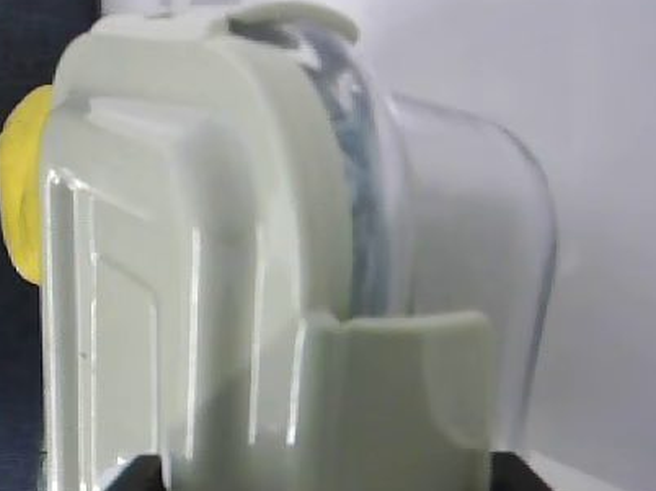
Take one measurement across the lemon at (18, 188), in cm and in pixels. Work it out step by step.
Physical size ≈ 5.5 cm
Opposite edges: (14, 268), (24, 97)
Size in the image = √((24 - 14)² + (268 - 97)²) = 171 px
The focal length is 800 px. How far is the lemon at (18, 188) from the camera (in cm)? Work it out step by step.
Distance = focal length · physical size / size in the image = 800 · 5.5 / 171 = 25.7 cm
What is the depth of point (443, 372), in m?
0.094
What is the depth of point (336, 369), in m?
0.088
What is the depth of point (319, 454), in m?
0.091
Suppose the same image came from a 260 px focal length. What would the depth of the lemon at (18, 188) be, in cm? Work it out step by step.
Distance = focal length · physical size / size in the image = 260 · 5.5 / 171 = 8.4 cm
